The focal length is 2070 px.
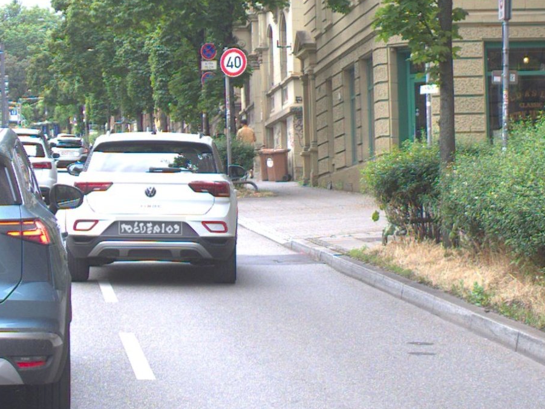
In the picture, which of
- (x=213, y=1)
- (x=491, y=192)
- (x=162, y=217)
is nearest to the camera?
(x=491, y=192)

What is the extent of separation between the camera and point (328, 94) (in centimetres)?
5532

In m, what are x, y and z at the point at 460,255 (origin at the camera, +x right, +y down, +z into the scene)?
(1.92, 0.52, 21.30)

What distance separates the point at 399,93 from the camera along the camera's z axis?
43917mm

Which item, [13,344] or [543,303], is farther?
[543,303]

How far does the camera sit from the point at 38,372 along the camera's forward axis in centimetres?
958

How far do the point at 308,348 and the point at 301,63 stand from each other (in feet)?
154

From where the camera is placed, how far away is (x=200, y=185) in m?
20.4

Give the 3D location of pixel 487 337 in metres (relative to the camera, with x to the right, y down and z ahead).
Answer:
(1.67, 1.02, 16.20)

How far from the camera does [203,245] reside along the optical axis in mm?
20317

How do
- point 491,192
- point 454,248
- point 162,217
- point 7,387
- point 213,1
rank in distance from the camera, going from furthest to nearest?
1. point 213,1
2. point 454,248
3. point 162,217
4. point 491,192
5. point 7,387

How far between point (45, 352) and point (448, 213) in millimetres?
10773

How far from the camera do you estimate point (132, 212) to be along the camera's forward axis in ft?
66.7

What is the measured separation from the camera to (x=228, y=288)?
2075 cm

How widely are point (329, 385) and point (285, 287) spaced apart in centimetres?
826

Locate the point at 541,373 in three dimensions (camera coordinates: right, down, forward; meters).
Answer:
(1.77, 1.10, 13.78)

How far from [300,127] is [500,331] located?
45705mm

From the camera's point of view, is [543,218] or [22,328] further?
[543,218]

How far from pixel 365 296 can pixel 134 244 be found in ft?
7.55

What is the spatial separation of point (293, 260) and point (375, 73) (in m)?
21.4

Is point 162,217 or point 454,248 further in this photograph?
point 454,248

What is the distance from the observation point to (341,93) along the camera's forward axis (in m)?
52.3

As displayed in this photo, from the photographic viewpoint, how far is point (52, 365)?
961 centimetres
